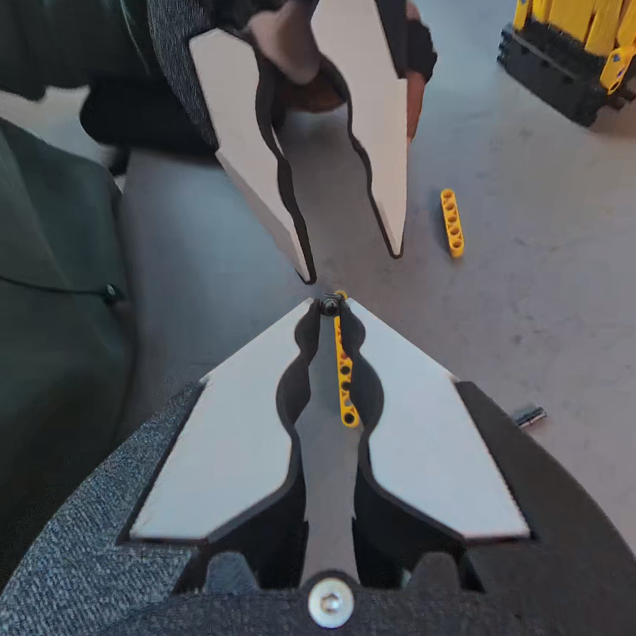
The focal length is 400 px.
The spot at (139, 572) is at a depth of 5.7 cm.
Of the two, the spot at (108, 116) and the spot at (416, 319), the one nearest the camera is the spot at (416, 319).
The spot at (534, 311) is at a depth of 20.1 cm.
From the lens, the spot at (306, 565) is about 18.6 cm away.
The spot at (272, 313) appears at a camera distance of 24.1 cm.
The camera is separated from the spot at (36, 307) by 21.1 cm.
